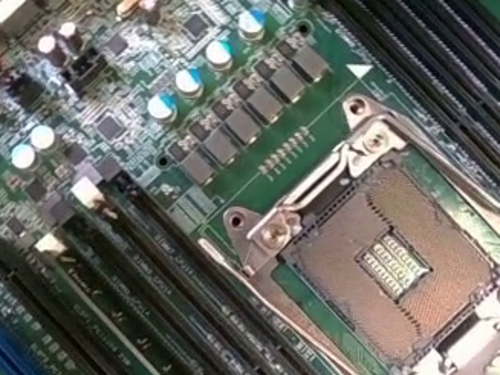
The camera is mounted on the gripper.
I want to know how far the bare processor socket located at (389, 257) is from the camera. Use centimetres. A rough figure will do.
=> 20 cm
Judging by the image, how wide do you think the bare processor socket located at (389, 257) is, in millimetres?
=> 59 mm
